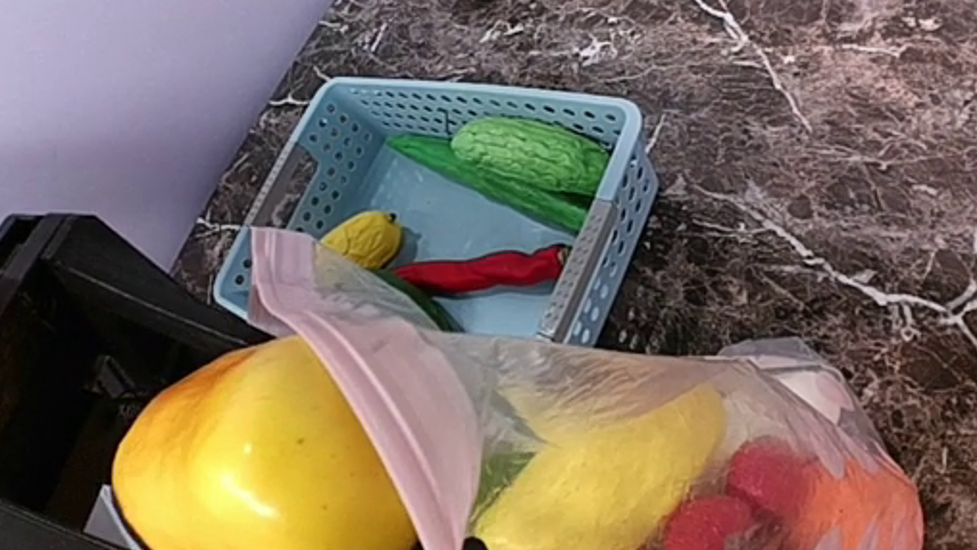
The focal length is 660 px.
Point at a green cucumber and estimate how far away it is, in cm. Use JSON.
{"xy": [531, 152], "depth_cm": 40.7}
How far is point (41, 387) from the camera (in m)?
0.150
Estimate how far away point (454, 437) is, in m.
0.091
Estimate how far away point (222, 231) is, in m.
0.684
